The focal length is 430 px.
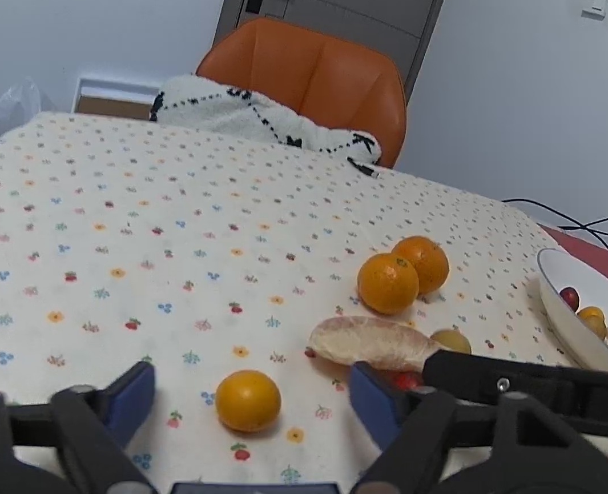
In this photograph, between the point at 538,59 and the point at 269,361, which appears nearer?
the point at 269,361

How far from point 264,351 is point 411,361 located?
0.236 ft

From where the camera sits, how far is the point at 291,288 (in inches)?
10.12

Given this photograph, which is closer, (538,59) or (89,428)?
(89,428)

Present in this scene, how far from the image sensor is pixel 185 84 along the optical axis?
819 mm

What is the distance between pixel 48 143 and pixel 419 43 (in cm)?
178.6

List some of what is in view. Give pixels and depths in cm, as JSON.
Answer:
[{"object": "pomelo segment", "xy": [374, 347], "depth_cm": 19.5}]

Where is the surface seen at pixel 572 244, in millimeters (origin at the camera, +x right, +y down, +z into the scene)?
(475, -10, 640)

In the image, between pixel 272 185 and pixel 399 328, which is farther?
pixel 272 185

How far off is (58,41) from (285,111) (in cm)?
111.6

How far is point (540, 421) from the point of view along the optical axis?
0.081 meters

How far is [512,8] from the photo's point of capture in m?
1.238

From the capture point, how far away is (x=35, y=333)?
0.525ft

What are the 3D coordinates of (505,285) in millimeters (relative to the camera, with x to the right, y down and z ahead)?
(195, 35, 375)

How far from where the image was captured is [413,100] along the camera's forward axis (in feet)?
5.953

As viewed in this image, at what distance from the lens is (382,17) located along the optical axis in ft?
5.311

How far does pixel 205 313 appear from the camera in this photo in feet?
0.697

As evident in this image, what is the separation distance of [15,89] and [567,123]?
1.793m
